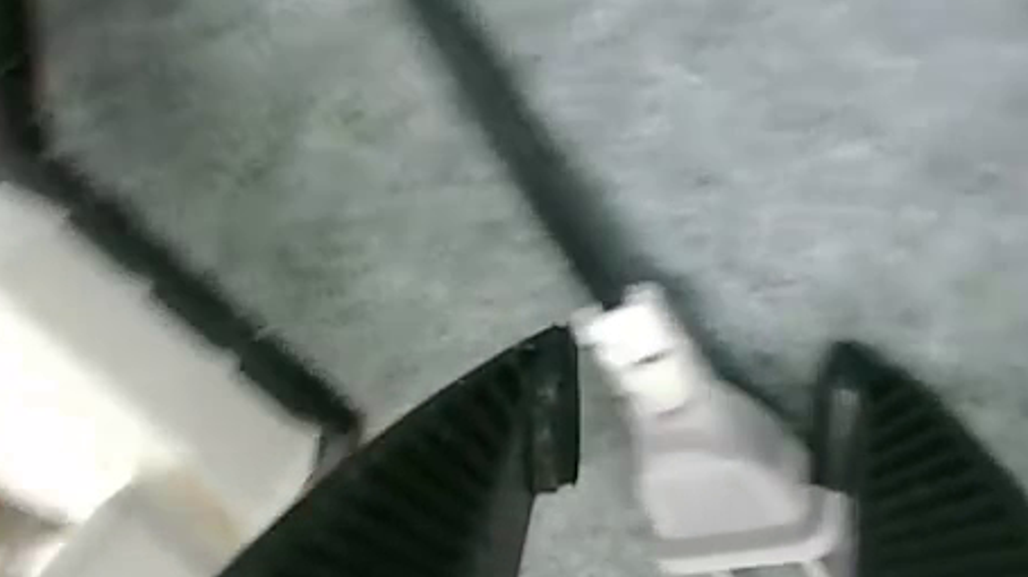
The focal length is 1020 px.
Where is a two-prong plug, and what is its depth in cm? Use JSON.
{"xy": [696, 458], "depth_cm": 12.0}
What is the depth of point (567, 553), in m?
0.152
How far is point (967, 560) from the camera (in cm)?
9.0
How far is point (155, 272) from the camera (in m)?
0.133
